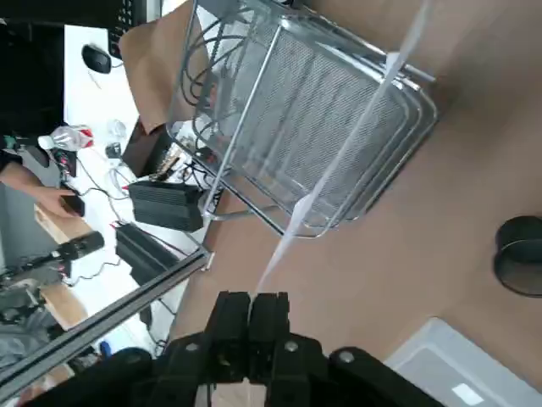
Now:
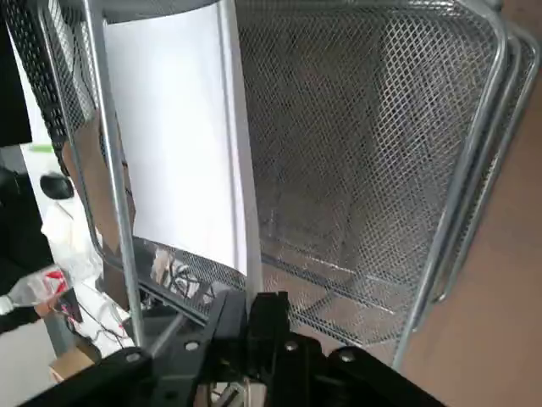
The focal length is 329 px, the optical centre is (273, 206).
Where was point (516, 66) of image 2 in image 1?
[418, 121]
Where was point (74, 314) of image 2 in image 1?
[71, 169]
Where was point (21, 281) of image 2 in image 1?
[60, 128]
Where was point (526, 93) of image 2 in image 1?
[426, 131]
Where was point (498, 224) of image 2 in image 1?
[396, 190]
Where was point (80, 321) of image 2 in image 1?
[73, 176]
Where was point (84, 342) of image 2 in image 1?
[70, 193]
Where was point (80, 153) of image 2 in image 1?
[182, 69]
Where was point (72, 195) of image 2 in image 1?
[107, 72]
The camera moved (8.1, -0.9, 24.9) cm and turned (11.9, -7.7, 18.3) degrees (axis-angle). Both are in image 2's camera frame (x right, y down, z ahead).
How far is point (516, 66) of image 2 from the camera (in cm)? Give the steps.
Match in image 1: (418, 121)
Lens distortion: small
Corrected for the turn = (418, 121) rotated by (-11.9, 7.7, -18.3) degrees = (441, 138)
Disparity in x = 441 - 516 = -75 px
Pixels from centre = 441 - 273 = 168 px
Depth = (focal length * move right - pixels from centre * move ahead) / disparity = (329 * 8.1 - 168 * 24.9) / (-75) = (2664.9 - 4183.2) / (-75) = -1518.3 / (-75) = 20.2 cm
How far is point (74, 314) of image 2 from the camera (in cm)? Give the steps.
Match in image 1: (71, 169)
Lens distortion: small
Corrected for the turn = (71, 169) rotated by (-11.9, 7.7, -18.3) degrees = (133, 292)
Disparity in x = 133 - 74 = 59 px
Pixels from centre = 133 - 273 = -140 px
Depth = (focal length * move right - pixels from centre * move ahead) / disparity = (329 * 8.1 - (-140) * 24.9) / 59 = (2664.9 - (-3486)) / 59 = 6150.9 / 59 = 104.3 cm
